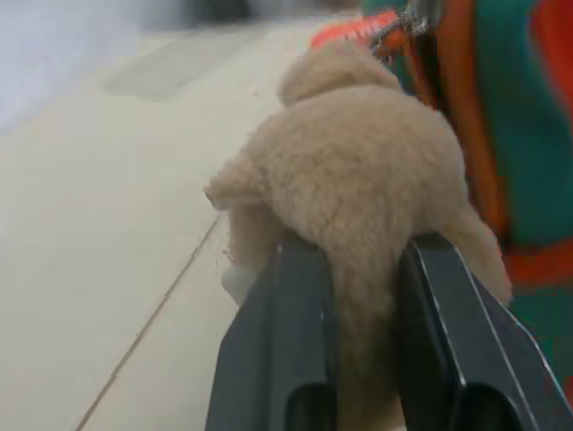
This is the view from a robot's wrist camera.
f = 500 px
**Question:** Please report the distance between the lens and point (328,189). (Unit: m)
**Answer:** 0.079

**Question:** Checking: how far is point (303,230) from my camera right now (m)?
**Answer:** 0.077

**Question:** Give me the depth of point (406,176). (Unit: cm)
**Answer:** 8.2

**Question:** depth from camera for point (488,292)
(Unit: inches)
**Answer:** 2.7

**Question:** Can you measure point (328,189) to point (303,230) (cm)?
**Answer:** 0.8

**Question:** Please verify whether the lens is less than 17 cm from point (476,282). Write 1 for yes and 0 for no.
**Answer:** 1

